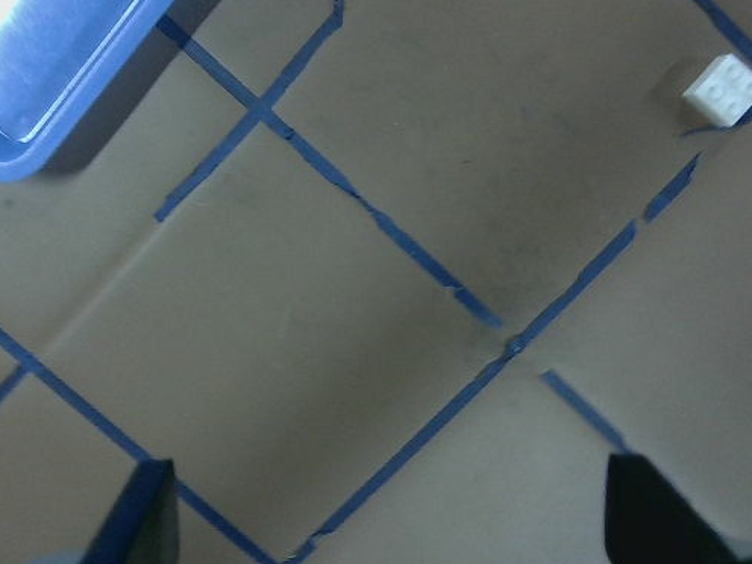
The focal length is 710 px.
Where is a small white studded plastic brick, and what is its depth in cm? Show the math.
Pixel: (728, 87)
Endpoints: (705, 71), (747, 111)
Apparent size = sqrt((747 - 705)^2 + (111 - 71)^2) = 58 px
Actual size ≈ 3.5 cm
Depth = focal length * actual size / apparent size = 710 * 3.5 / 58 = 42.8 cm
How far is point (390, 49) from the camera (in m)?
0.452
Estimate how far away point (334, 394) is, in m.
0.491
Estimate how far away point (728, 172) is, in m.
0.460
